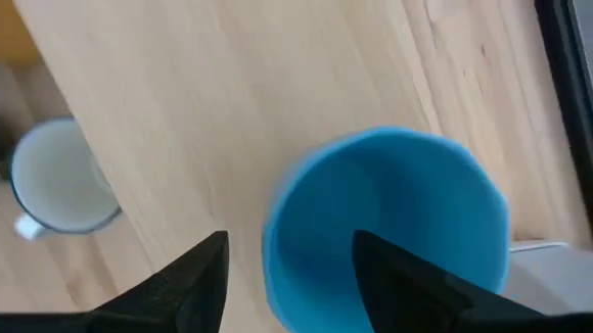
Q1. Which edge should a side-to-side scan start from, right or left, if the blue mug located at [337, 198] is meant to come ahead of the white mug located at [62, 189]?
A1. right

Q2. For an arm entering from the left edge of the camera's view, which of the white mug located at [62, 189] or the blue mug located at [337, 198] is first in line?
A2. the white mug

